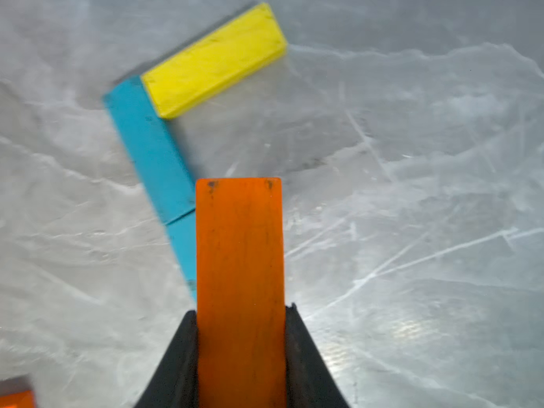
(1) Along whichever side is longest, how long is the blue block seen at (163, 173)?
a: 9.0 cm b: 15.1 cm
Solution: a
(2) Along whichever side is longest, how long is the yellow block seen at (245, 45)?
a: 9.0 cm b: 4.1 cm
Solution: a
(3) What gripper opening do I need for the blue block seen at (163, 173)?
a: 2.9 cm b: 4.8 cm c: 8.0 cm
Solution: a
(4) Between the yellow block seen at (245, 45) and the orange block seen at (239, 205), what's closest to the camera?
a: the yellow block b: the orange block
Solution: b
